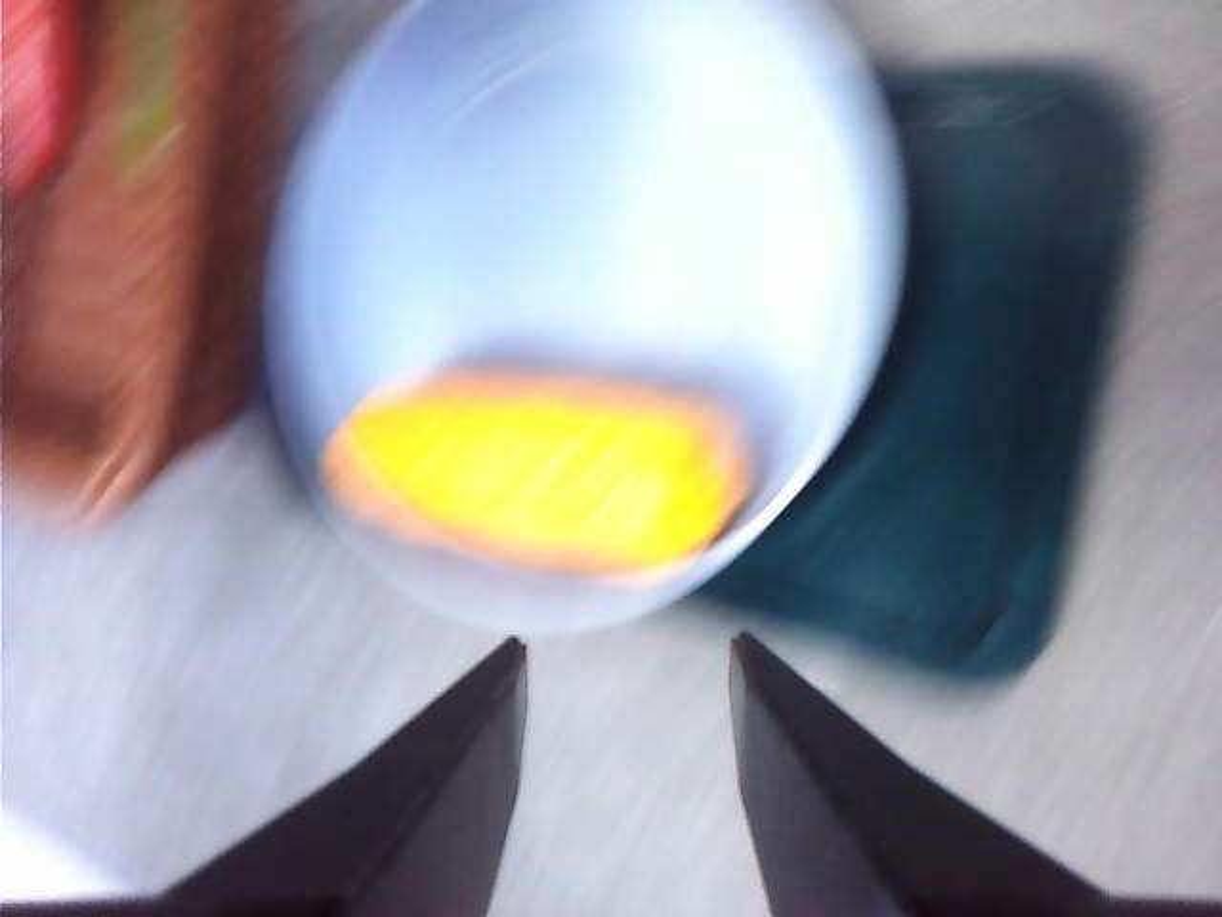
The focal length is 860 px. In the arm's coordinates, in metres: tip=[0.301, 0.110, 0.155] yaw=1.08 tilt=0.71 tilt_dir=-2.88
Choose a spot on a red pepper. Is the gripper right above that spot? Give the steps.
Red pepper: pixel (41, 67)
Where the gripper would land: (864, 621)
Error right in the image ≈ -0.321 m
Error up in the image ≈ 0.217 m
Image right, in the arm's axes = (cos(yaw), sin(yaw)) = (cos(1.08), sin(1.08)) = (0.471, 0.882)
Image up, in the arm's axes = (-sin(yaw), cos(yaw)) = (-0.882, 0.471)
Move = error right × image right + error up × image up = -0.321 × (0.471, 0.882) + 0.217 × (-0.882, 0.471) = (-0.343, -0.181) m
Target = tip + move = (0.301, 0.110) + (-0.343, -0.181) = (-0.042, -0.071) m
Distance to move = √((-0.343)² + (-0.181)²) = 0.388 m
Lined up (within 0.02 m)? 0.388 ≥ 0.02, so no
